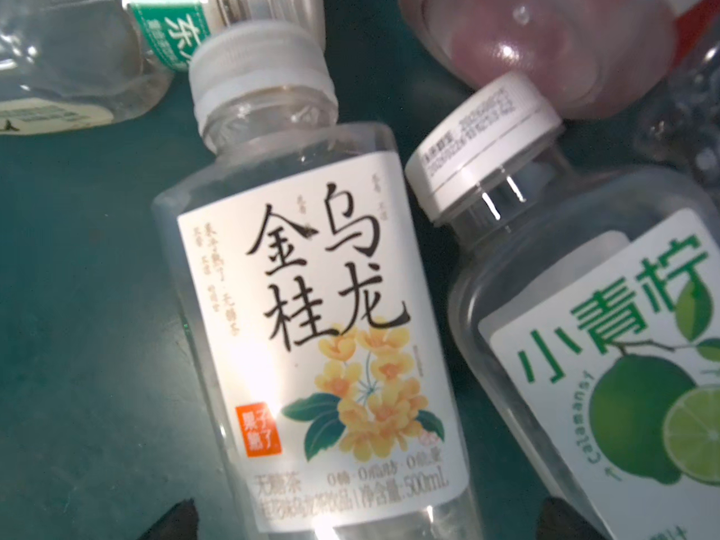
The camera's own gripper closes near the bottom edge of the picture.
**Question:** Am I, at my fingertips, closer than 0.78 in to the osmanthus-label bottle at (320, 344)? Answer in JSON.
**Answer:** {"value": false}

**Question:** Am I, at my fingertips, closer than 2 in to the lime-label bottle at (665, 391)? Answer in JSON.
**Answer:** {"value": false}

